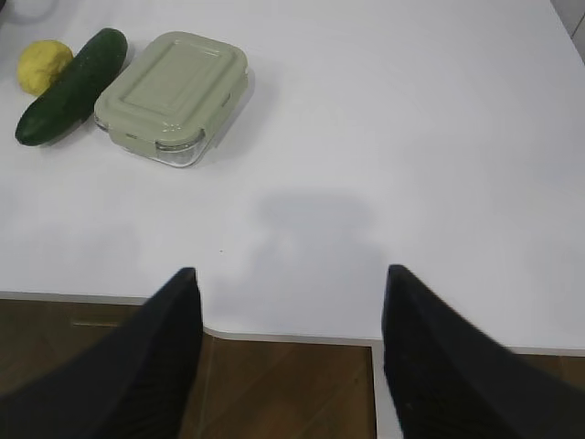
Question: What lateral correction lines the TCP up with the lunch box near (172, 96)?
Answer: 9.8 centimetres left to line up with the lunch box near (172, 96).

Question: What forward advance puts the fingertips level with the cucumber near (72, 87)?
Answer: About 34.9 centimetres along the axis.

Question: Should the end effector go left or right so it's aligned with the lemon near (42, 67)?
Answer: The answer is left.

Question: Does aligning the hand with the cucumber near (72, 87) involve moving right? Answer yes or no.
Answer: no

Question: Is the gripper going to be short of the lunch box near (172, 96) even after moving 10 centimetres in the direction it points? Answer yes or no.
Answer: yes

